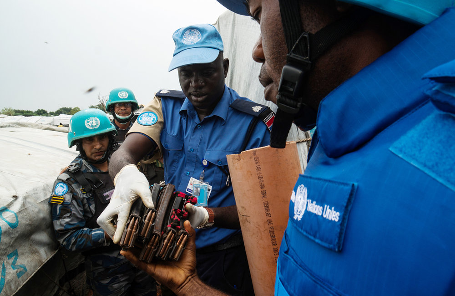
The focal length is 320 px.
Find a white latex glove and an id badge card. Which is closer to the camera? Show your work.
White latex glove: pixel (124, 200), depth ≈ 91.0 cm
Id badge card: pixel (199, 191), depth ≈ 105.2 cm
Comparison: 91.0 < 105.2
Closer: white latex glove
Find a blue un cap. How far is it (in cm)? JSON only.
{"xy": [195, 45], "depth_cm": 108.4}
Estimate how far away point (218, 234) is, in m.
1.04
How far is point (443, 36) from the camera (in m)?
0.43
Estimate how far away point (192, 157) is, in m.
1.08
